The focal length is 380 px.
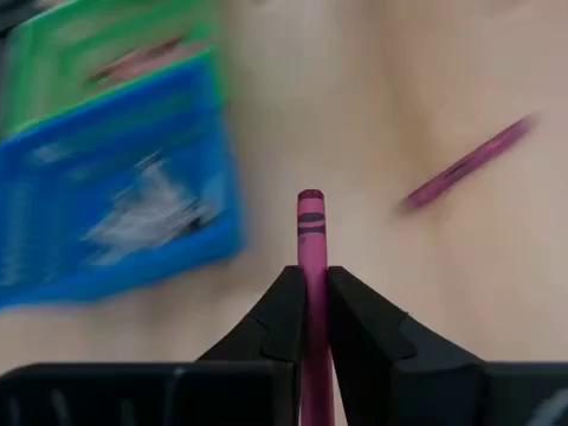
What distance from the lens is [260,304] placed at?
0.08m

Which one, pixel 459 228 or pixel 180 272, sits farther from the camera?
pixel 180 272

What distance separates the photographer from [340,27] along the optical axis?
28.9cm

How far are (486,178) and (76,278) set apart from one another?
22.0 centimetres

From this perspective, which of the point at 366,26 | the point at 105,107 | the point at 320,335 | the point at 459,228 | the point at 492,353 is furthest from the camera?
the point at 366,26

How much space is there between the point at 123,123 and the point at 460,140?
20.6 centimetres

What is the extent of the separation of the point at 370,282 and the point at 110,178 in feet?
0.63

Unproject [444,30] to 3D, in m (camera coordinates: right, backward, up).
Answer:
(0.111, -0.264, 0.126)

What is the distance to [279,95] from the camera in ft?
0.90

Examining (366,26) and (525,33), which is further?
(366,26)

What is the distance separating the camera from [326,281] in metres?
0.10

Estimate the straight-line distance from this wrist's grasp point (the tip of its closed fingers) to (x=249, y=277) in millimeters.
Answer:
118

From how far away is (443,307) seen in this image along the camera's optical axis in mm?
190

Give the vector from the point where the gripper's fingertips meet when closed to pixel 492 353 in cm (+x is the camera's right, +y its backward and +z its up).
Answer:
(8.7, -6.7, -4.6)

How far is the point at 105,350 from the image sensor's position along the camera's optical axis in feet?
0.73

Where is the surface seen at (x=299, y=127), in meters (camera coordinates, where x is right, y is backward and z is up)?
(0.011, -0.259, 0.058)

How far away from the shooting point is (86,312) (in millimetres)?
237

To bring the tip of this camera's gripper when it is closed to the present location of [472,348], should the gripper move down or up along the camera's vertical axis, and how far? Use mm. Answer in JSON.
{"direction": "down", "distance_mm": 45}

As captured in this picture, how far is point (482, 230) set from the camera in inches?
7.92

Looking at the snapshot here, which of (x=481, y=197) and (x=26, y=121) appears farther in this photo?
(x=26, y=121)

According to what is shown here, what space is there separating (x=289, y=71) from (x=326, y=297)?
224 mm

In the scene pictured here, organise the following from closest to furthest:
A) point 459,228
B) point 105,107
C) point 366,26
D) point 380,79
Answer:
point 459,228 < point 105,107 < point 380,79 < point 366,26

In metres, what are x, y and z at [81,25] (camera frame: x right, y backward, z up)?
(-0.158, -0.296, 0.146)

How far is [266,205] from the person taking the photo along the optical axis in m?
0.24

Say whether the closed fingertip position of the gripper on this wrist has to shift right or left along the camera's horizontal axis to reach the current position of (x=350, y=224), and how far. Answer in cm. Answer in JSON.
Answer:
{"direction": "right", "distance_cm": 2.8}

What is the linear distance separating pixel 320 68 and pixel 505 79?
0.396 feet

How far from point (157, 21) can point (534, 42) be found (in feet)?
0.89
